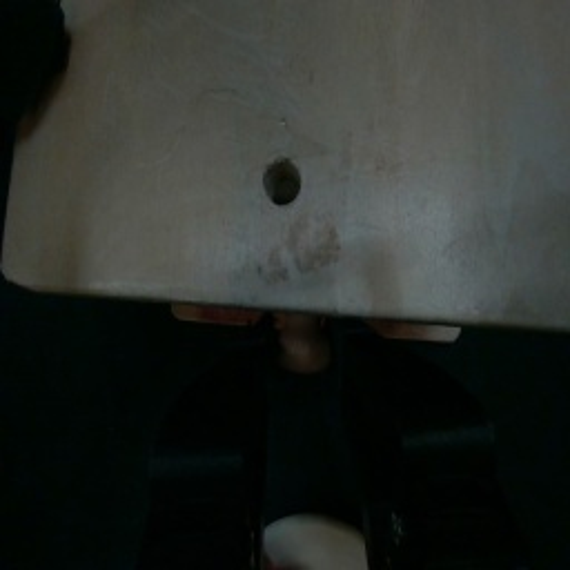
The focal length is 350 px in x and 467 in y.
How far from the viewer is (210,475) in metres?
0.070

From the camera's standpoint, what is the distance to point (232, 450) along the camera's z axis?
7.1 centimetres

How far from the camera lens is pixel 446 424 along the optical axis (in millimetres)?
73

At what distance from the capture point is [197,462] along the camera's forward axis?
0.231 ft

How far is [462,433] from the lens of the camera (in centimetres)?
7.2

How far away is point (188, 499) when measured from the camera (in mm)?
70

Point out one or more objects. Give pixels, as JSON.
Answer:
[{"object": "tan panel", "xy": [335, 136]}]
